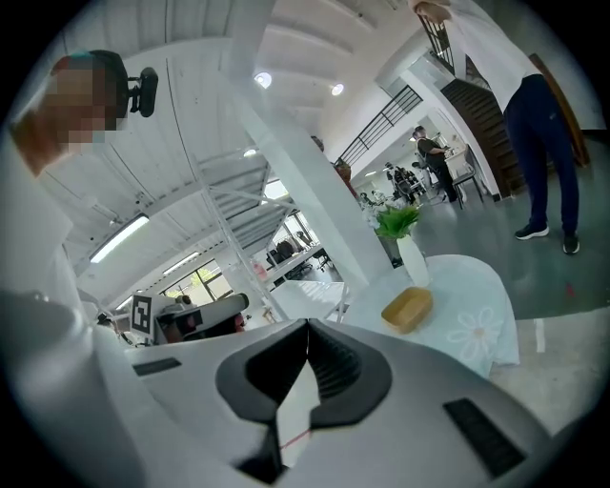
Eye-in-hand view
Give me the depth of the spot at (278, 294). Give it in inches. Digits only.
80.4
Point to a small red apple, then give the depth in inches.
not in frame
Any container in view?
yes
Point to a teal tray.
teal tray not found
